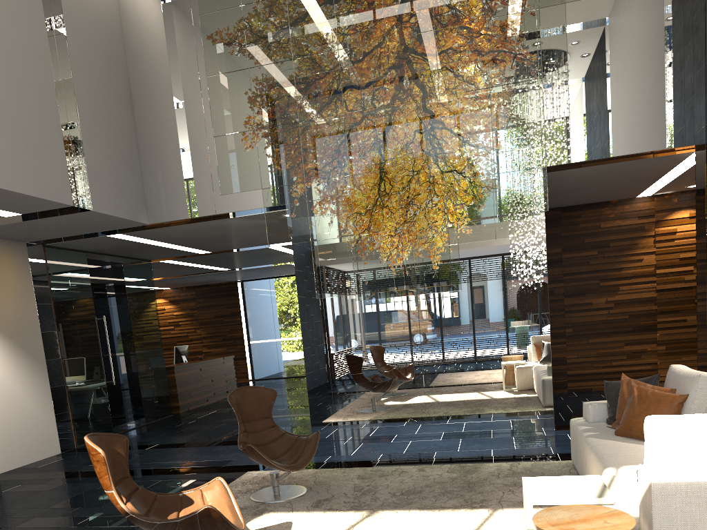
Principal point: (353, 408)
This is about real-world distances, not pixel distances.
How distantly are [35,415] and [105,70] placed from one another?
422 cm

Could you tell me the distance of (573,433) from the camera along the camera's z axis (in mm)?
4859

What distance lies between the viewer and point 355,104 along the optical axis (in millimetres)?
5623

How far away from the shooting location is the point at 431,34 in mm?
5382

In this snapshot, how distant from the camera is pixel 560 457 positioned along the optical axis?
5.43 m

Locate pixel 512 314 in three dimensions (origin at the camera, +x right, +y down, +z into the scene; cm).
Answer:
(174, -102, 649)

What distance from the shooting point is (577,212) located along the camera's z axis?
885 cm

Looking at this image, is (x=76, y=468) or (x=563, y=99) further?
(x=76, y=468)

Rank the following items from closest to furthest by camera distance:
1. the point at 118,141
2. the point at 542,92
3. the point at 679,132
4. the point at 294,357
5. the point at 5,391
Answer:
the point at 542,92, the point at 679,132, the point at 118,141, the point at 5,391, the point at 294,357

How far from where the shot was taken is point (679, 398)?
388cm

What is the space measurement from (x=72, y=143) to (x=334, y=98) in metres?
2.69

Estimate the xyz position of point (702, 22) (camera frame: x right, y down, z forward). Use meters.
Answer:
(3.33, -3.68, 5.68)

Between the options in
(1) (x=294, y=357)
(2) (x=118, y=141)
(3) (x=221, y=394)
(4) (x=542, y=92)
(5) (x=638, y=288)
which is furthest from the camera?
(1) (x=294, y=357)

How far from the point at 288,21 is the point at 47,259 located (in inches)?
180

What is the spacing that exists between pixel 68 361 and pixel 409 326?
16.1ft

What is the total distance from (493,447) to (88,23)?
20.4 feet

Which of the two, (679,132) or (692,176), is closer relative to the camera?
(679,132)

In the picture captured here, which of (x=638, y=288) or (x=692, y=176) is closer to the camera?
(x=692, y=176)

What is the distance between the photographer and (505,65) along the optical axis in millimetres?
5285

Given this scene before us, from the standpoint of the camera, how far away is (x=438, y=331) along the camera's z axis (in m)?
6.70

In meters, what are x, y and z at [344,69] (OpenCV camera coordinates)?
(-0.08, -3.18, 5.60)

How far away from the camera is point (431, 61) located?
542 centimetres

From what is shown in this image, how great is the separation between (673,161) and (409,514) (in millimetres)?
5146
